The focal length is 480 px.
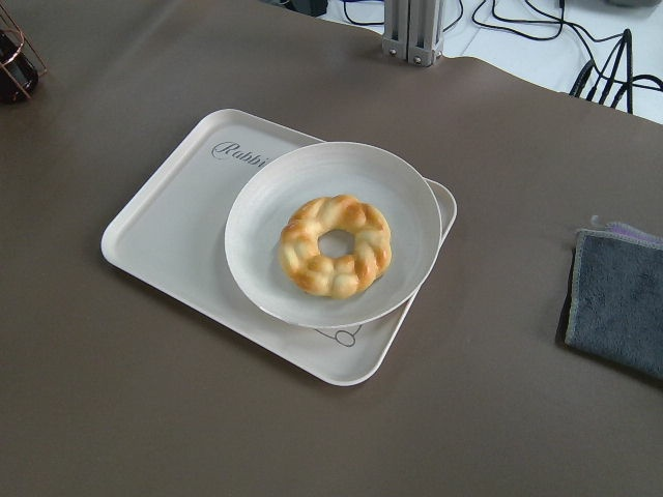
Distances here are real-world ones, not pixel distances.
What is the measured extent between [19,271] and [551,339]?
0.51 meters

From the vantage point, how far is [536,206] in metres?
0.46

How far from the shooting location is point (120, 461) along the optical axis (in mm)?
382

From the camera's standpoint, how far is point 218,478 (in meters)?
0.37

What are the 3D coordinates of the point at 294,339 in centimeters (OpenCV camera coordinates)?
(-3.3, 8.0, 41.6)

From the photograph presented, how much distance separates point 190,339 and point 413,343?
7.77 inches

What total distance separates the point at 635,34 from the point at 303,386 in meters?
0.71

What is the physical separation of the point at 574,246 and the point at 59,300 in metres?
0.49

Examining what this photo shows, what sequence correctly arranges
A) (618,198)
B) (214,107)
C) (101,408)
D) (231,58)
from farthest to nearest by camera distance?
(231,58) > (214,107) > (618,198) > (101,408)

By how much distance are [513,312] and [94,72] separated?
59.0 cm

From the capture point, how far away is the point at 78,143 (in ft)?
1.86

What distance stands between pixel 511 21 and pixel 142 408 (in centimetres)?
74.7

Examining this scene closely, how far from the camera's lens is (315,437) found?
37.6 centimetres

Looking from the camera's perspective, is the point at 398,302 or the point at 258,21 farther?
the point at 258,21

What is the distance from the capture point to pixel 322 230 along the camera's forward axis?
1.465 feet

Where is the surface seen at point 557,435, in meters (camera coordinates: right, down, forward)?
(0.169, 0.142, 0.359)

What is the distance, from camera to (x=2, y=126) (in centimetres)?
59.6

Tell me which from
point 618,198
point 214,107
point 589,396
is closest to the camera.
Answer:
point 589,396

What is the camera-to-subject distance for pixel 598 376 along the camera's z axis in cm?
37.7

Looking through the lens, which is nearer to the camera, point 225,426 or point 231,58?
point 225,426

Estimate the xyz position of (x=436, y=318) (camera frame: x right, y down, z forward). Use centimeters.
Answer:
(9.0, 6.2, 41.3)

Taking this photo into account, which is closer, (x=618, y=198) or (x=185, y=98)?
(x=618, y=198)

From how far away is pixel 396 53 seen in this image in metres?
0.57
